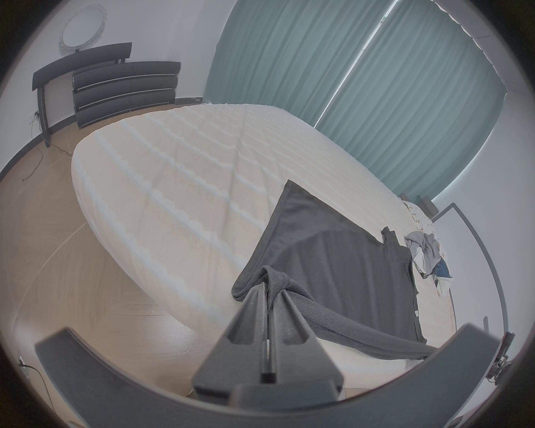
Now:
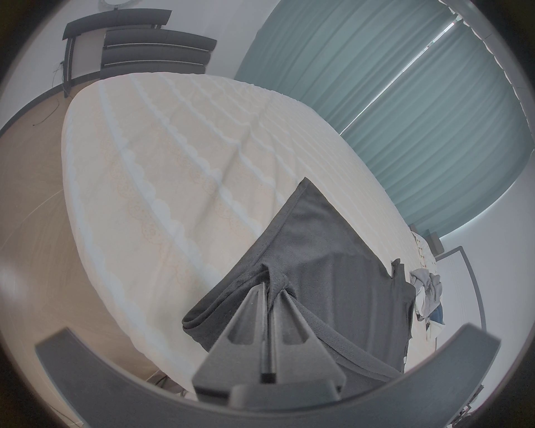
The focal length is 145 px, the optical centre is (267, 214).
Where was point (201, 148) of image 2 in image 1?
[207, 177]
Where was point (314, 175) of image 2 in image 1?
[296, 175]
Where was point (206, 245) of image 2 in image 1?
[232, 242]
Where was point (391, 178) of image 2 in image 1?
[372, 156]
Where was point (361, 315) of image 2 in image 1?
[357, 275]
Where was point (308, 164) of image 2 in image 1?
[289, 167]
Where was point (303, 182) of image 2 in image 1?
[287, 184]
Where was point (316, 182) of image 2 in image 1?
[298, 180]
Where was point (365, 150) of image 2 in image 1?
[342, 136]
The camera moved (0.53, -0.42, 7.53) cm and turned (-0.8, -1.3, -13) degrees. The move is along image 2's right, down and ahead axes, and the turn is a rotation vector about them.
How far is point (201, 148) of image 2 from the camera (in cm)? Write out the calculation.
In image 1: (207, 177)
Lens distortion: too large to triangulate
Estimated depth ≈ 18.4 cm
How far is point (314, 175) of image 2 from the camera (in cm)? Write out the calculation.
In image 1: (296, 175)
Lens distortion: small
Corrected for the turn = (296, 175) rotated by (0.8, 1.3, 13) degrees = (308, 181)
Shift in x = 308 - 314 = -6 px, too small to triangulate
Estimated depth ≈ 32.1 cm
